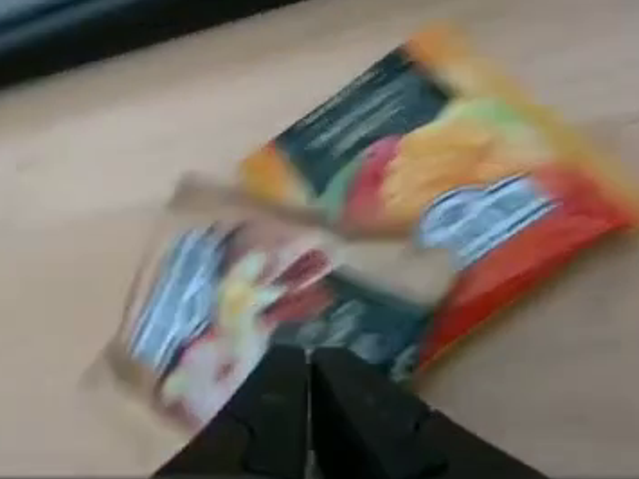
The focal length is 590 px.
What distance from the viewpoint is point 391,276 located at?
0.393ft

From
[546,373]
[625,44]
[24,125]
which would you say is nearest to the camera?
[546,373]

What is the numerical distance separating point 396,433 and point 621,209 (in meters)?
0.071

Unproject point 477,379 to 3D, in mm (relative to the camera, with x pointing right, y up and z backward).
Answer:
(29, -26, -112)

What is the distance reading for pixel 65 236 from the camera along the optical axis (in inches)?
6.65

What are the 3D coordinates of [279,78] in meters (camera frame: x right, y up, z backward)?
(-0.012, 0.045, -0.164)

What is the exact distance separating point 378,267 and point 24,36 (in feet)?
0.535

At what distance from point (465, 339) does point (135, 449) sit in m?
0.078

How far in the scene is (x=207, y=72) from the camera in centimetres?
17.6

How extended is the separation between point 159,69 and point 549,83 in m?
0.116

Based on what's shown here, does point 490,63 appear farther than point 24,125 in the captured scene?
No

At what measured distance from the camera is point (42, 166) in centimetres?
18.7

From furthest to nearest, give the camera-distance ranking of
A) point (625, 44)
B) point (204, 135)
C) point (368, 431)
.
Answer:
point (204, 135) > point (625, 44) > point (368, 431)

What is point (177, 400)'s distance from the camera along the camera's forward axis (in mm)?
130

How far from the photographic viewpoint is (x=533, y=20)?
0.466 feet

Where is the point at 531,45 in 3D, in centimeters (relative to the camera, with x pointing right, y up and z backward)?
(4.7, 4.4, -13.9)

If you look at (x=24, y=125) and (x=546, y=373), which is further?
(x=24, y=125)

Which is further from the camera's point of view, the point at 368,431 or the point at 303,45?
the point at 303,45

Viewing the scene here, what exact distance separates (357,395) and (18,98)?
0.621 ft

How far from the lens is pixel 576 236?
0.112m

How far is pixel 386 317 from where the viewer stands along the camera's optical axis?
11.6 centimetres

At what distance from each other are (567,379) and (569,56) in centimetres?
7.0

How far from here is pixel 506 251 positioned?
0.375 ft
